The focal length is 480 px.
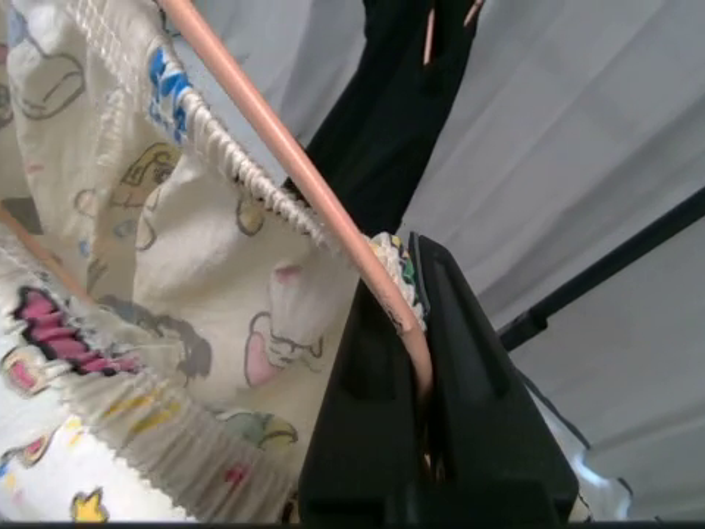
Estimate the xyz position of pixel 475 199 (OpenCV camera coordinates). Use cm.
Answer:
(33.8, -18.1, 129.8)

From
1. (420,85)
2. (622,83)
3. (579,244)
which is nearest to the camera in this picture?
(420,85)

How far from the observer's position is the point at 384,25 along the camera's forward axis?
1.819 ft

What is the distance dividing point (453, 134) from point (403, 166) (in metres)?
0.893

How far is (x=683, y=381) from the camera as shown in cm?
116.0

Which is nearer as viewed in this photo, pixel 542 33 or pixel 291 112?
pixel 542 33

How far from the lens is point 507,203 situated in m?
1.232

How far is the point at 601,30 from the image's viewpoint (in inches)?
36.03

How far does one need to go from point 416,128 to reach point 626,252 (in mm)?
251

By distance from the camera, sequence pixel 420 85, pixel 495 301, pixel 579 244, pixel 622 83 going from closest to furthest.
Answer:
pixel 420 85
pixel 622 83
pixel 579 244
pixel 495 301

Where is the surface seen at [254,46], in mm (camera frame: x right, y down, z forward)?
(-329, -738, 1608)

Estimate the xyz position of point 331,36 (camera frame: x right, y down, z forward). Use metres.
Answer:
(-0.061, -0.663, 1.373)

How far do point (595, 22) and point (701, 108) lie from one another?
0.852 feet

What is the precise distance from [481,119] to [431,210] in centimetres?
32.6

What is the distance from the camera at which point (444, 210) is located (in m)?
1.387

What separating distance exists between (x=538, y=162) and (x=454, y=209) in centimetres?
29.5

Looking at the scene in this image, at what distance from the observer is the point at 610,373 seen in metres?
1.291

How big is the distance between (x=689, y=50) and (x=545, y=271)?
1.902 feet

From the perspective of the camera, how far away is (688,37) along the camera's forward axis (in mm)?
832

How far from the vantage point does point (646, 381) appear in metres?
1.228

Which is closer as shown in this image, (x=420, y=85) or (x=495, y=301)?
(x=420, y=85)

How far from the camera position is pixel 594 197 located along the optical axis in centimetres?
107.5

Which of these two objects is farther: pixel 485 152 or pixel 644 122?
pixel 485 152
